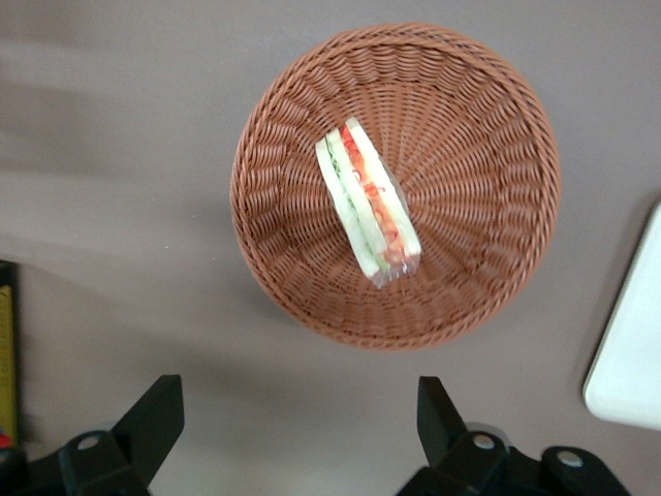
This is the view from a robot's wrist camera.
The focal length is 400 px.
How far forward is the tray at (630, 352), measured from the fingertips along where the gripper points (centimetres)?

26.3 centimetres

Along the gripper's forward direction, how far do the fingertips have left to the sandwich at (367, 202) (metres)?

0.169 metres

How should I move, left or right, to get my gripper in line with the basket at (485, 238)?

right

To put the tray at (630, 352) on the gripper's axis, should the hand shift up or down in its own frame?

down

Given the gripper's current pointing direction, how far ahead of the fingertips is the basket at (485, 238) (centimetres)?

25.0 centimetres

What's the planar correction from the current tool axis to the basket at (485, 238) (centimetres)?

16.9 centimetres to the right, 2.7 centimetres up

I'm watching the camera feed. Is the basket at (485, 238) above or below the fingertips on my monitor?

above

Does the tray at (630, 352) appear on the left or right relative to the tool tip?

right

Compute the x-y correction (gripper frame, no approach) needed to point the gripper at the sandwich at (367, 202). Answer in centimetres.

4.0 centimetres to the right, 6.6 centimetres up

